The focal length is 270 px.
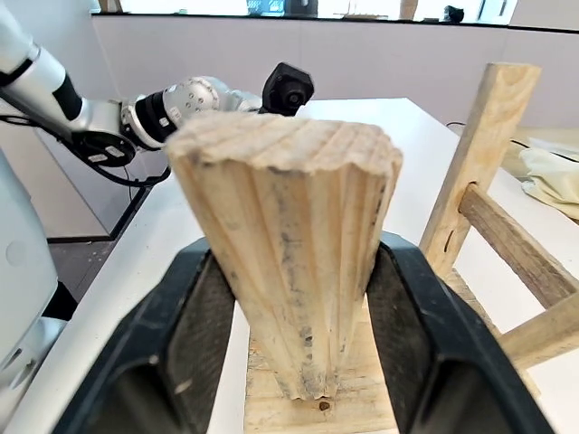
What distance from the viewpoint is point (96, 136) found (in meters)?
0.348

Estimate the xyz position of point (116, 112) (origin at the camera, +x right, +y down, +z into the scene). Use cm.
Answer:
(-23.3, -14.8, 35.7)

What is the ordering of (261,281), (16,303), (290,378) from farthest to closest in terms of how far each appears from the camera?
1. (16,303)
2. (290,378)
3. (261,281)

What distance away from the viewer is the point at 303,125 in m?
0.072

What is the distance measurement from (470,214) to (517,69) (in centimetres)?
10.8

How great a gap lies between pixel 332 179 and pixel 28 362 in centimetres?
35.3

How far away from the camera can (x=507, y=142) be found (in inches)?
8.48

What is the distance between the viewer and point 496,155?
0.726 ft

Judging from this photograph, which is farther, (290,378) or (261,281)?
(290,378)

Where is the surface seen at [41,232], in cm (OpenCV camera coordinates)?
(-24.4, 0.7, 26.3)

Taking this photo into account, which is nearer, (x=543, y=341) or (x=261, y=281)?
(x=261, y=281)

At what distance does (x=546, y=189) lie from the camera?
0.459m

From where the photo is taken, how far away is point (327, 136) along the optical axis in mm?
67

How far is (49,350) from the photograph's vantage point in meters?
0.273

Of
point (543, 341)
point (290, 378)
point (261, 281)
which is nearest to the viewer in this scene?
point (261, 281)

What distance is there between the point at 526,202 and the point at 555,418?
1.192ft

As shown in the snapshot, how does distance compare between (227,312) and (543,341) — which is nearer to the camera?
(227,312)

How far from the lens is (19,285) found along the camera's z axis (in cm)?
22.7

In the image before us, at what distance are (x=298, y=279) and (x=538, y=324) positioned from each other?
177mm

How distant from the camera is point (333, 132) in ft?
0.227

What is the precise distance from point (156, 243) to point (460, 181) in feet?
1.241

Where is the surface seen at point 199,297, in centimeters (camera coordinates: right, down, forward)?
(-2.2, 1.6, 6.4)

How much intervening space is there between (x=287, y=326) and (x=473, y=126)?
0.223 m
